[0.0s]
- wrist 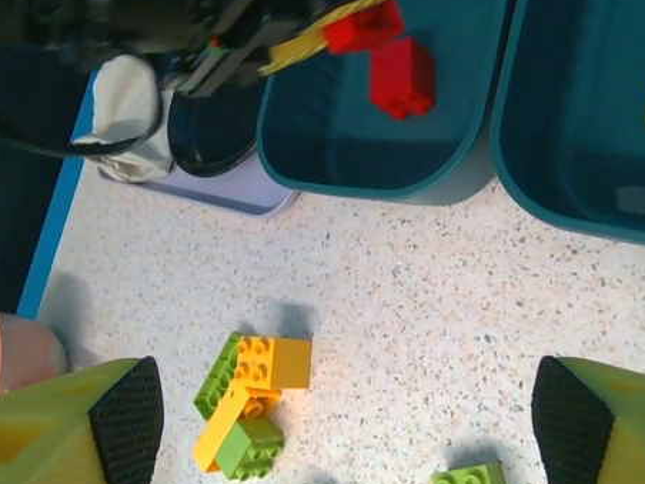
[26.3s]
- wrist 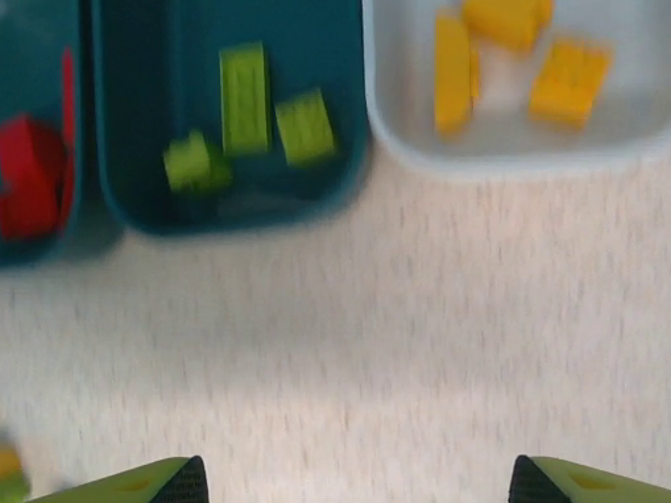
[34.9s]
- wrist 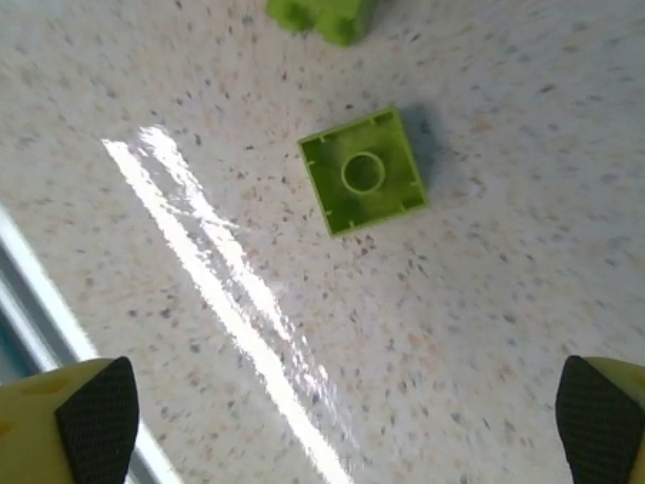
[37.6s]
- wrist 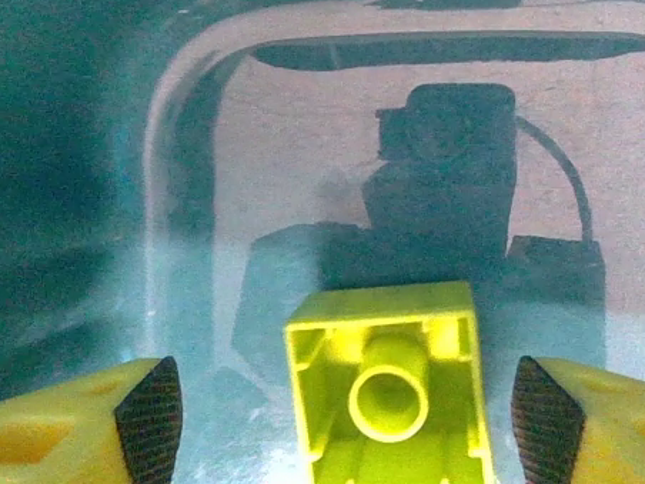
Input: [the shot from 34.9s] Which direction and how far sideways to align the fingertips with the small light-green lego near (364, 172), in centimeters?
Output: Right 0.6 cm
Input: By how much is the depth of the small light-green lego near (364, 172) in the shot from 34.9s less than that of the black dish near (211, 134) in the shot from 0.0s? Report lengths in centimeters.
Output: 32.2 cm
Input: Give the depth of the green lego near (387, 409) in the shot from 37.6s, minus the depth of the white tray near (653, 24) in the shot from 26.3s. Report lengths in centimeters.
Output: -17.8 cm
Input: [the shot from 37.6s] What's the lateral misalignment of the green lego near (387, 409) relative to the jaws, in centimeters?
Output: Right 0.7 cm
